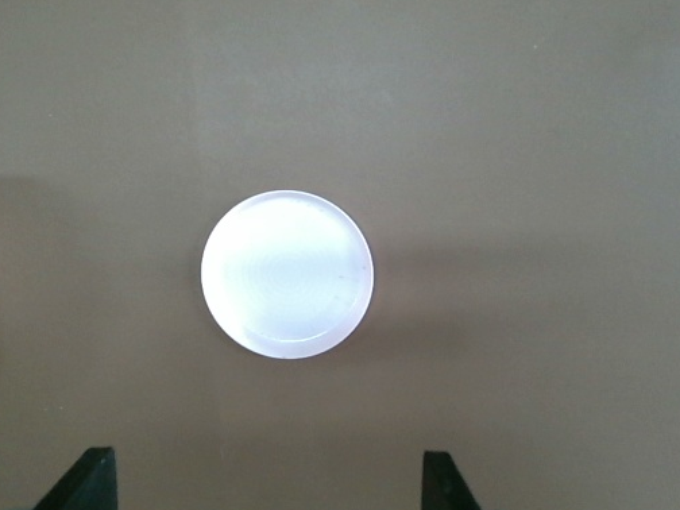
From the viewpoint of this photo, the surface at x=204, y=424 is 606 mm away.
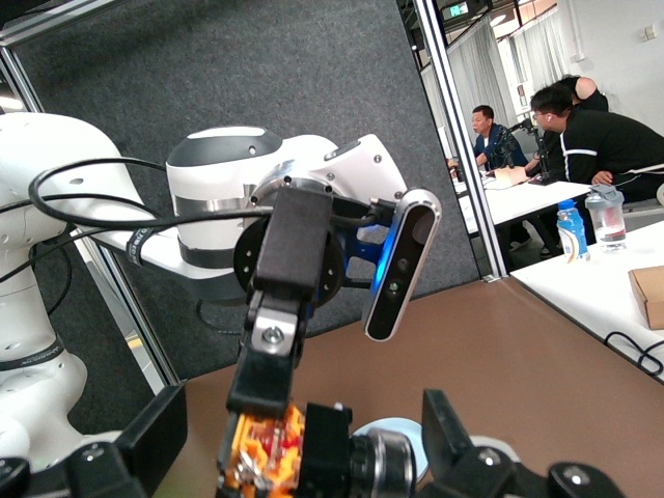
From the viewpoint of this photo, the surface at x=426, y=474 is 673 mm away.
